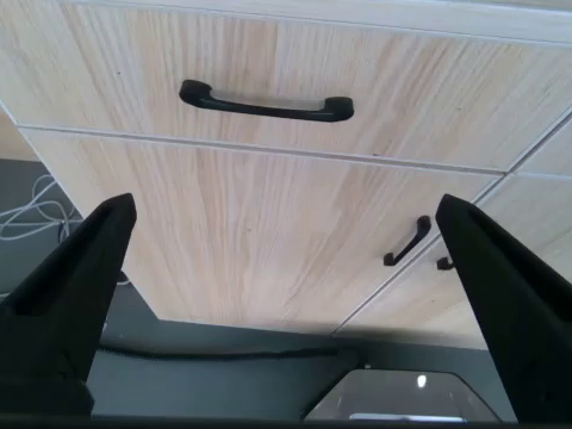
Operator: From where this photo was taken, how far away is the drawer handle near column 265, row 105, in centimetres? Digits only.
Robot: 29.6
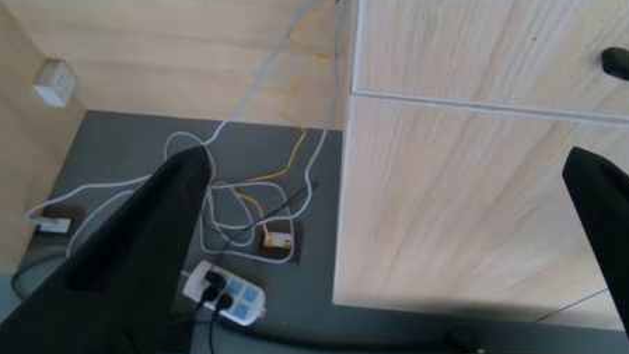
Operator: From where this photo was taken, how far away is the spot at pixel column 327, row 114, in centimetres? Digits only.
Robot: 107.7
